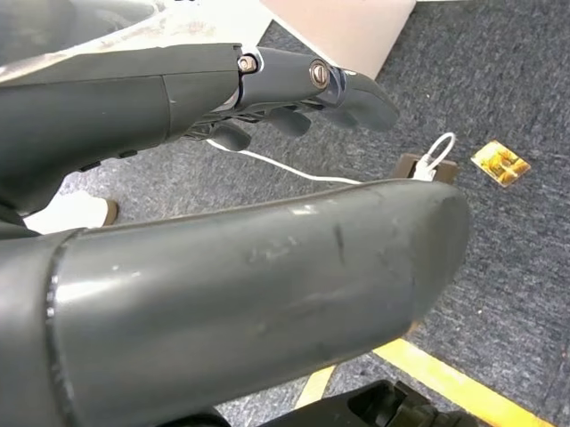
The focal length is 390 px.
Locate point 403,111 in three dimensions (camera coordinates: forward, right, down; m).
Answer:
(0.635, 0.196, -0.169)

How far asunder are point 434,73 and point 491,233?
0.928 feet

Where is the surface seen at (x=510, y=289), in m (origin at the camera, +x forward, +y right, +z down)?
(0.485, 0.285, 0.096)

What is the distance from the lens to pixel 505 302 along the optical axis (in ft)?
1.588

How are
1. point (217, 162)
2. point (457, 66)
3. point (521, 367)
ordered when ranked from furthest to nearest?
point (217, 162) → point (457, 66) → point (521, 367)

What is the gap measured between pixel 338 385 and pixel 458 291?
215 millimetres

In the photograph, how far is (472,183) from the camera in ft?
1.791

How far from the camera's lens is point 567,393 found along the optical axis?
42.7 centimetres

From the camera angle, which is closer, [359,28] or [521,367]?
[521,367]

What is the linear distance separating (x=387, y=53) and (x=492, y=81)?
186mm

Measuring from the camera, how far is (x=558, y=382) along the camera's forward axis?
0.434m

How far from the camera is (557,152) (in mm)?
501

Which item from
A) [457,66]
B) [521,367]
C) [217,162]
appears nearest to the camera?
[521,367]

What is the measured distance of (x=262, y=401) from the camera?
0.600 meters

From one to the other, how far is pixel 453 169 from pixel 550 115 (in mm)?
139

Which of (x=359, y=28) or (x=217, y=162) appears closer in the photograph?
(x=359, y=28)

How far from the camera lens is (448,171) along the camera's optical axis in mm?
567

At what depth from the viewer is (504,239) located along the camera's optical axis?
19.84 inches

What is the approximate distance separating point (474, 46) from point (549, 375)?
1.579 ft

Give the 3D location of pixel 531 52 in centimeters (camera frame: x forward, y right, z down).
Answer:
(55.7, 35.9, -23.6)

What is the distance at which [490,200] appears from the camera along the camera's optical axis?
0.527m

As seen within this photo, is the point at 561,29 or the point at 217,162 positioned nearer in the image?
the point at 561,29

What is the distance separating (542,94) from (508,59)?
0.081 m
